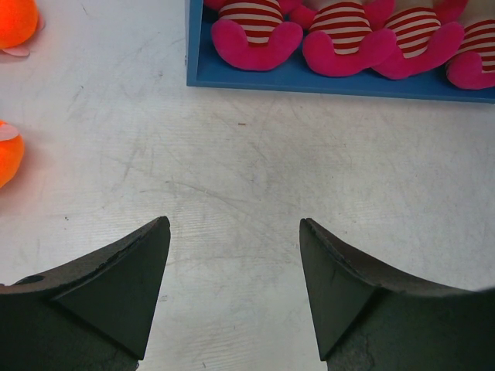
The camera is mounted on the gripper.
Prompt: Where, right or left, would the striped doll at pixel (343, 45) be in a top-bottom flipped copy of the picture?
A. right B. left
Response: A

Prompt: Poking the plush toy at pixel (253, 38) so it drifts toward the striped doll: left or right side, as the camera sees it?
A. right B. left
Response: B

